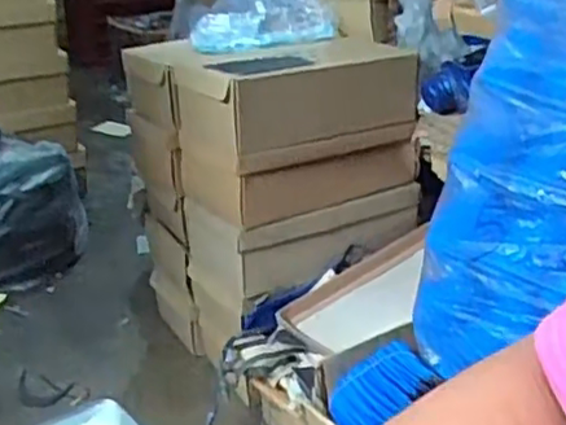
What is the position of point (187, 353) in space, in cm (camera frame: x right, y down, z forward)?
(-16.3, 23.9, 133.2)

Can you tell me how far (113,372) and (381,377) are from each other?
21.58 inches

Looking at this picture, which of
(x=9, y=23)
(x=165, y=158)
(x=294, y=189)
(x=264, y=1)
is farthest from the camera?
(x=9, y=23)

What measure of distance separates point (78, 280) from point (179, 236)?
42.3 centimetres

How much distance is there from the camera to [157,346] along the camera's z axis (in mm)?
1367

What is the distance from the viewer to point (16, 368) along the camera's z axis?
1288 millimetres

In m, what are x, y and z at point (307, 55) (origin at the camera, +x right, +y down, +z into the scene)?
(0.037, -0.235, 1.168)

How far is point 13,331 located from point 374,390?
791 millimetres

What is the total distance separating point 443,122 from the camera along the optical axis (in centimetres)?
111.4

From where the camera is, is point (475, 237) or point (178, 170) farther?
point (178, 170)

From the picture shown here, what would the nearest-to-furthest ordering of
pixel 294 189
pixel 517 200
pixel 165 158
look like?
pixel 517 200 → pixel 294 189 → pixel 165 158

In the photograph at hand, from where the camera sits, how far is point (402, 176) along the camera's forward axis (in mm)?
1198

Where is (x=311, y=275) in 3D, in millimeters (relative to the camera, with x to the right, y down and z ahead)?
(43, 95, 1183)

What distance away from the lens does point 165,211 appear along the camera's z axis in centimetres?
127.6

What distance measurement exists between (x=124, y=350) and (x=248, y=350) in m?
0.339

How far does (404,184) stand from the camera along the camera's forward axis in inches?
47.54

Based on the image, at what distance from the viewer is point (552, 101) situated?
71.5 cm

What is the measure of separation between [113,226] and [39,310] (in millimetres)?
440

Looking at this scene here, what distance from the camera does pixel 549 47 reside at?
0.719 metres

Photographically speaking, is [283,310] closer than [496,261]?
No

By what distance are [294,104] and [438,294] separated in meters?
0.330

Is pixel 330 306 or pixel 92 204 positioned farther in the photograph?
pixel 92 204

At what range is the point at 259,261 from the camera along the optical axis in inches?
43.81
